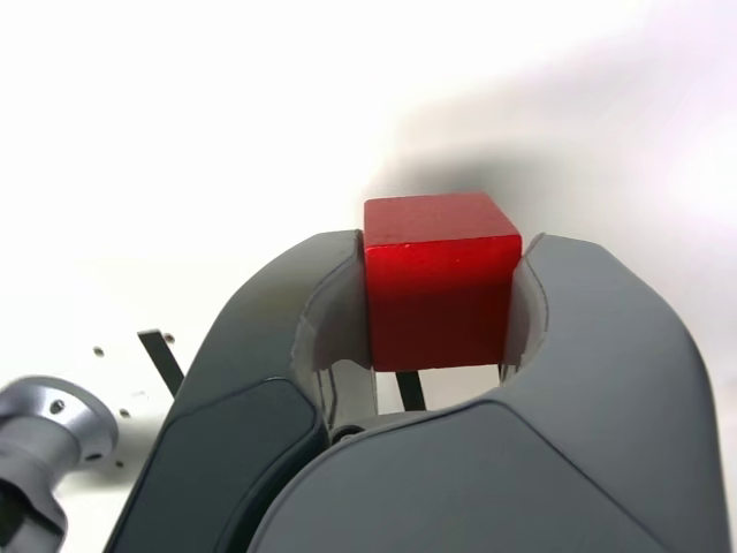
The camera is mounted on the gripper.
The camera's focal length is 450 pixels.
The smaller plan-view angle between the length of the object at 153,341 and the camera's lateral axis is 76°.
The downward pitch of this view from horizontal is 62°.
